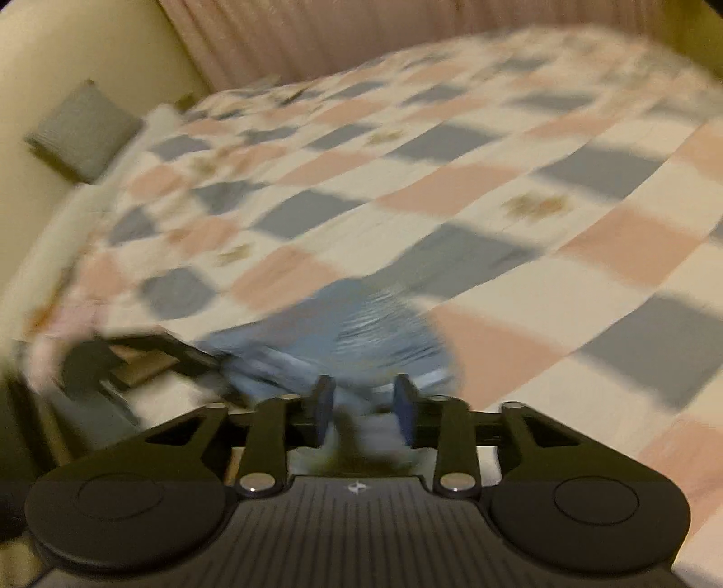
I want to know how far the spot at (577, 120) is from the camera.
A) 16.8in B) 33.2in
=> A) 16.8in
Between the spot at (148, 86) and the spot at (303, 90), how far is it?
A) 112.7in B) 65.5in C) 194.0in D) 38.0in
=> D) 38.0in
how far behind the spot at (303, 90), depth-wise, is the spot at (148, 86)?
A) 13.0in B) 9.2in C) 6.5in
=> C) 6.5in
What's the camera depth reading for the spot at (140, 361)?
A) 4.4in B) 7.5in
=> B) 7.5in
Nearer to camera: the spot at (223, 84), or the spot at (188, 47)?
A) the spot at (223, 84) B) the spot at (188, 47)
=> B) the spot at (188, 47)
